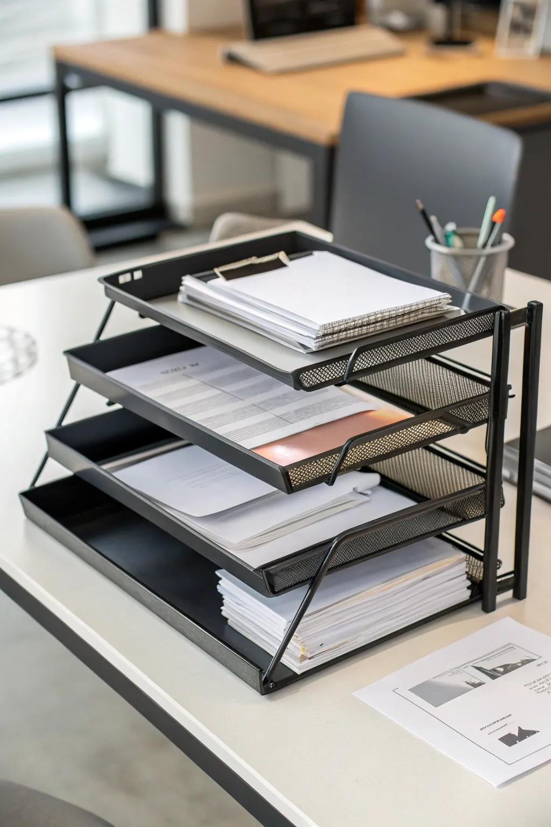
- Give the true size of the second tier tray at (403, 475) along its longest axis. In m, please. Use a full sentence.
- Lengthwise, the second tier tray at (403, 475) comes in at around 0.35 metres.
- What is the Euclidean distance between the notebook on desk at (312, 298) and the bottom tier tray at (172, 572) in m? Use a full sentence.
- Going straight from the notebook on desk at (312, 298) to the bottom tier tray at (172, 572) covers 0.26 metres.
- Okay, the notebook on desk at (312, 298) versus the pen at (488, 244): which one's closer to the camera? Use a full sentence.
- Of the notebook on desk at (312, 298) and the pen at (488, 244), the one in front from the camera's view is the notebook on desk.
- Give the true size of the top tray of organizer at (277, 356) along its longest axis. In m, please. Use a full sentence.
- In real life, the top tray of organizer at (277, 356) is about 0.29 metres long.
